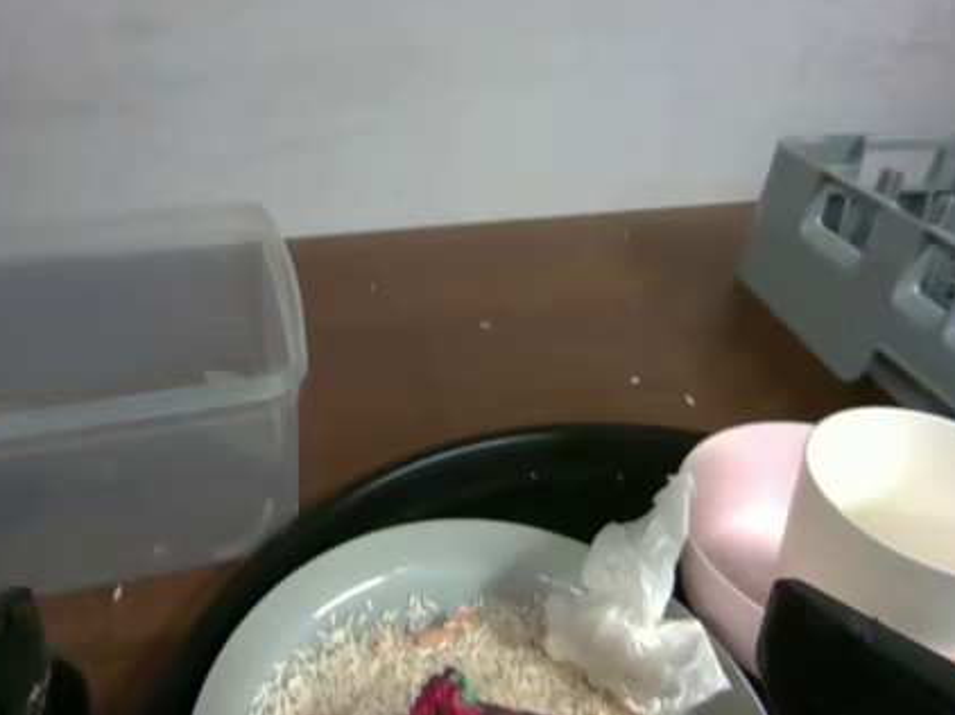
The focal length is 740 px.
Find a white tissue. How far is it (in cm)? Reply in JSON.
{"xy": [641, 652], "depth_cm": 23.6}
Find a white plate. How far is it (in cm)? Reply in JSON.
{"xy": [449, 562], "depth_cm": 30.3}
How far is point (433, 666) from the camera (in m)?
0.25
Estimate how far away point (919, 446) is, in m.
0.26
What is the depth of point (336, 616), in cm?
28.7
